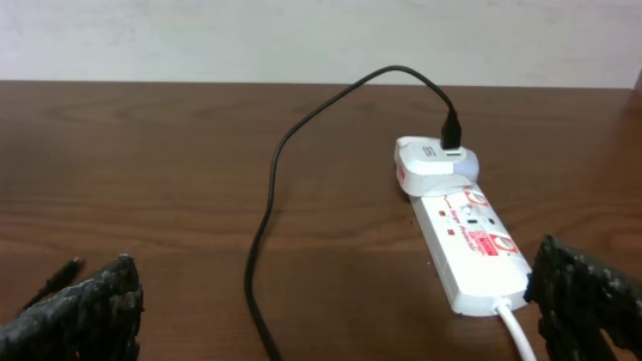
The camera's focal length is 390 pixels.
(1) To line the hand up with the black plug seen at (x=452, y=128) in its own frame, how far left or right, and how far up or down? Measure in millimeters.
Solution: right: 109; down: 57
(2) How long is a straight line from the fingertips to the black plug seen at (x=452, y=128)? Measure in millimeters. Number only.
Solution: 272
